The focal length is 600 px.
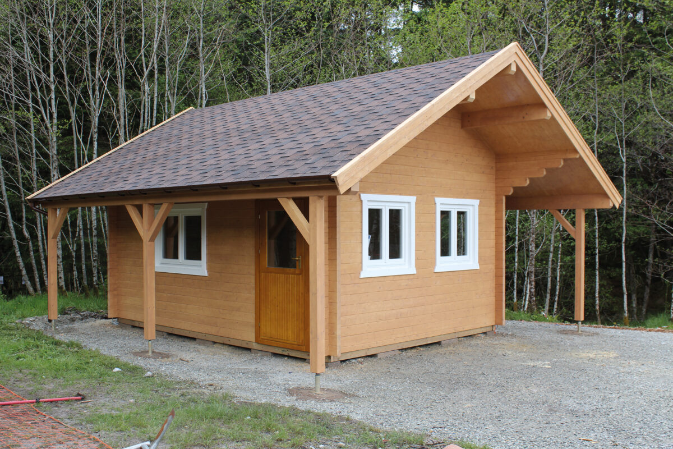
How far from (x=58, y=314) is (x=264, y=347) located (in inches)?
228

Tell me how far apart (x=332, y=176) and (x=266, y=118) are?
414cm

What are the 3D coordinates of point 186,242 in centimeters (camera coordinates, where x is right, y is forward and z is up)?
(-239, 954, -29)

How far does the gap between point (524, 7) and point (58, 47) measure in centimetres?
1216

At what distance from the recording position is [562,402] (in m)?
6.00

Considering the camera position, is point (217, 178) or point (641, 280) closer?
point (217, 178)

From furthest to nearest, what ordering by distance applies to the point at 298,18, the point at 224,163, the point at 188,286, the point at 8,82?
the point at 298,18 > the point at 8,82 > the point at 188,286 > the point at 224,163

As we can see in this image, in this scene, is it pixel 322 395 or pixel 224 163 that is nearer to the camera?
pixel 322 395

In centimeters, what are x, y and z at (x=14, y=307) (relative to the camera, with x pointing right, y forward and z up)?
(-660, 1230, -171)

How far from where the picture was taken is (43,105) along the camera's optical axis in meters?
16.2

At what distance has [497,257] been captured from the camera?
400 inches

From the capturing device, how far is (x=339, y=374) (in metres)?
7.04

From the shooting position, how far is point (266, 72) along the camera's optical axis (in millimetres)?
18188

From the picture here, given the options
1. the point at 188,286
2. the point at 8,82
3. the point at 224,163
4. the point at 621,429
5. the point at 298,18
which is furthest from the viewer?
the point at 298,18

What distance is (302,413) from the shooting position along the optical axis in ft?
17.8

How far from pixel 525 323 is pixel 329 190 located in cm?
764

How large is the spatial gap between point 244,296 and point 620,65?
1360cm

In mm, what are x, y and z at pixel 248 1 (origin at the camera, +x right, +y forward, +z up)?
(-2952, 20156, 7478)

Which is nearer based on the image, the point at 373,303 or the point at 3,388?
the point at 3,388

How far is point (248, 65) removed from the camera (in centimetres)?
2139

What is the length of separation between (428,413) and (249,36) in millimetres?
18054

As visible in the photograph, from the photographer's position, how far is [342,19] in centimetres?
1977

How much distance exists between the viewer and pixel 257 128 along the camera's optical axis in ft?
29.1
